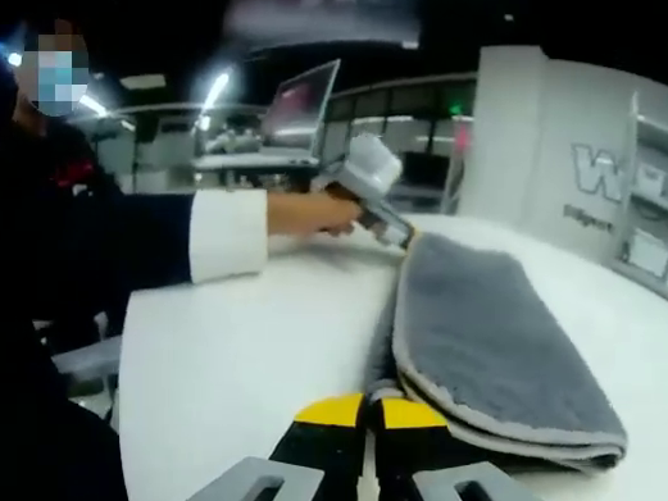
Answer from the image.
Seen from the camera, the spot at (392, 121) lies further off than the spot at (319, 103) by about 360.0cm.
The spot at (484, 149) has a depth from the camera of 231.0cm.
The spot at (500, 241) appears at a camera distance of 66.8cm.
